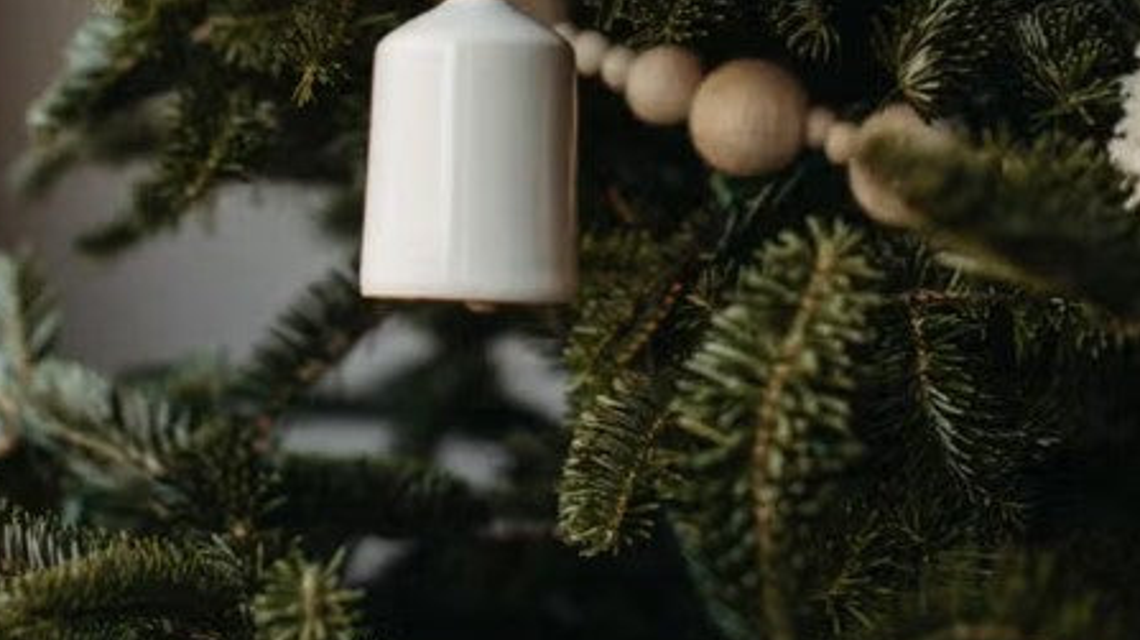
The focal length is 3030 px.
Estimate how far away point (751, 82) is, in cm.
83.8
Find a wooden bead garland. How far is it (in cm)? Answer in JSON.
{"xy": [689, 90], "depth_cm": 85.4}
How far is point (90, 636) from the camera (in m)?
0.78
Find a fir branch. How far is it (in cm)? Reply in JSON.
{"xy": [776, 421], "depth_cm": 69.2}
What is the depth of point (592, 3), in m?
0.87
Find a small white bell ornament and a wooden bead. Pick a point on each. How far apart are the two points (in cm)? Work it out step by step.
Small white bell ornament: pixel (473, 136), depth ≈ 77.6 cm
Wooden bead: pixel (748, 118), depth ≈ 83.4 cm
Difference across the image ≈ 7.6 cm
Depth difference = 83.4 - 77.6 = 5.8 cm
Distance = sqrt(difference across the image^2 + depth difference^2) = sqrt(7.6^2 + 5.8^2) = 9.6 cm
